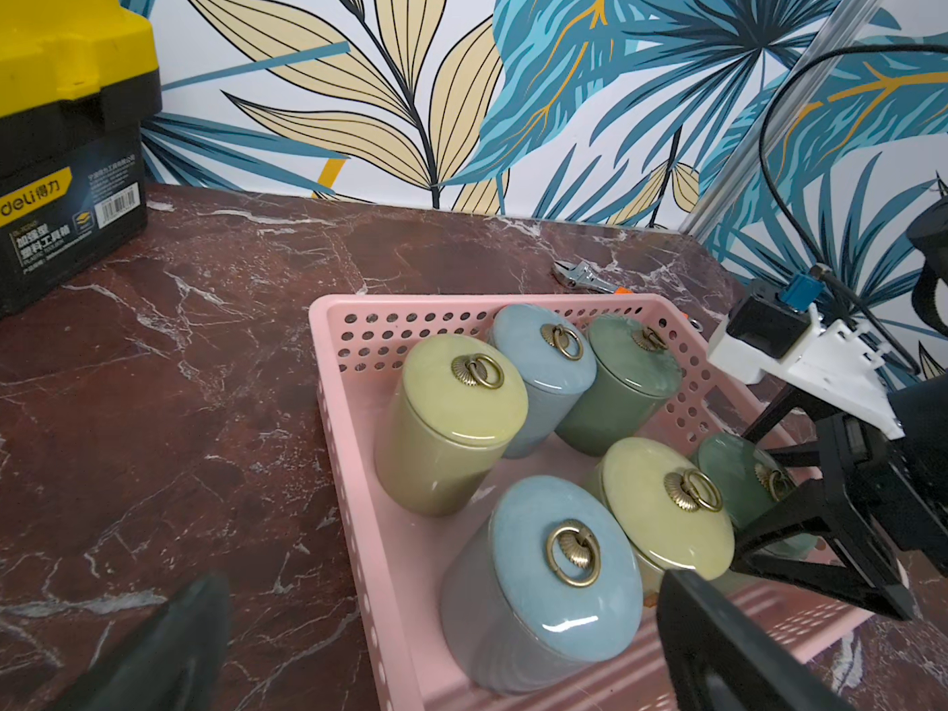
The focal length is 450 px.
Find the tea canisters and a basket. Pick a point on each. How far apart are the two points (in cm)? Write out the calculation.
Tea canisters: at (560, 604), depth ~ 19.4 cm
Basket: at (358, 328), depth ~ 31.2 cm
Offset in the image plane ~ 15.6 cm
Depth offset = 31.2 - 19.4 = 11.8 cm
Distance = sqrt(offset in the image plane**2 + depth offset**2) = sqrt(15.6**2 + 11.8**2) = 19.6 cm
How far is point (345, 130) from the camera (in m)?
0.509
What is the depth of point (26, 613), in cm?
21.0
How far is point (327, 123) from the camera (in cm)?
49.7
